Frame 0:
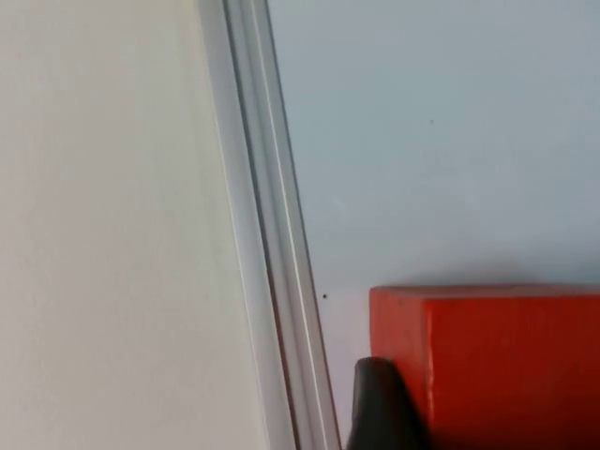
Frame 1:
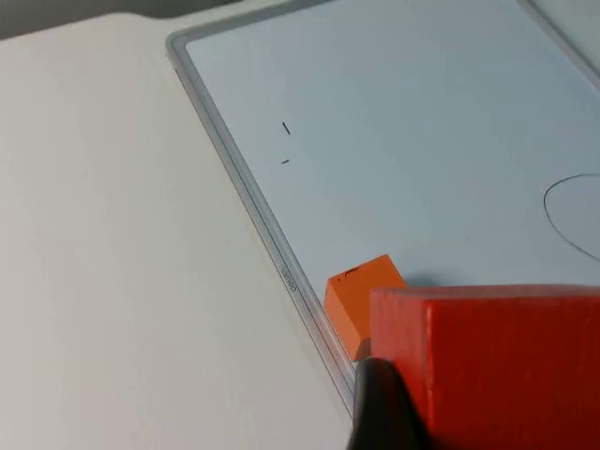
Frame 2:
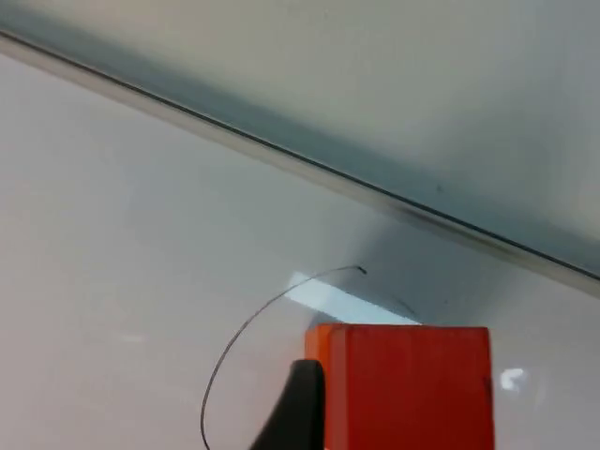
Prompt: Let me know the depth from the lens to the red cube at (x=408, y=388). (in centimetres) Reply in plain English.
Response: Close to 18.8 centimeters.

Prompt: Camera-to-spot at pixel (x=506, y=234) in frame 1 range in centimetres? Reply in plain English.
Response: About 49.2 centimeters from the camera.

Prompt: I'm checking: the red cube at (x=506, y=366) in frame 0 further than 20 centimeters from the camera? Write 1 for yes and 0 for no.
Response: 0

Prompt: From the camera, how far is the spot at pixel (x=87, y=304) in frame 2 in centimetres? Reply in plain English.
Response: Around 28.2 centimeters.

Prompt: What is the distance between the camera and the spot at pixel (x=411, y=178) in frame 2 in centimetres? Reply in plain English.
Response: Around 30.9 centimeters.

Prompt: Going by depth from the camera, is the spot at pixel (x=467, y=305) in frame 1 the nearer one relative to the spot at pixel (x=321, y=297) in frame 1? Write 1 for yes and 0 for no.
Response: 1

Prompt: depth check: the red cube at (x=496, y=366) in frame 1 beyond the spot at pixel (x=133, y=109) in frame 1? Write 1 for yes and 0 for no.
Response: 0

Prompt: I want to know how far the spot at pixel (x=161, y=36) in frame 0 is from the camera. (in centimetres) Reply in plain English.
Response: 15.3 centimeters from the camera.

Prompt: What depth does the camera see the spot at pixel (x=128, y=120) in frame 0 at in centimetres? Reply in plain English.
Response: Around 15.0 centimeters.

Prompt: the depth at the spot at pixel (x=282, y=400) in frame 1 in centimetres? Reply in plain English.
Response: It's about 41.2 centimeters away.

